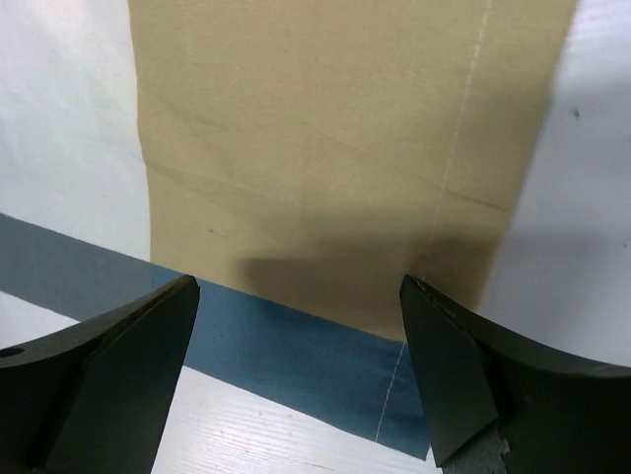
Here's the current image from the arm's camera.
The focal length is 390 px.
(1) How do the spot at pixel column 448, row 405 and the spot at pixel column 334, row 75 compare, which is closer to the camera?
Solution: The spot at pixel column 448, row 405
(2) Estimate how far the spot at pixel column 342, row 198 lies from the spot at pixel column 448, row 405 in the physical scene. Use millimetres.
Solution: ~78 mm
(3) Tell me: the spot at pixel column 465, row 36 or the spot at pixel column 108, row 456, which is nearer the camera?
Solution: The spot at pixel column 108, row 456
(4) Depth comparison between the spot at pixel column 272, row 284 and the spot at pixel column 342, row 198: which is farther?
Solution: The spot at pixel column 272, row 284
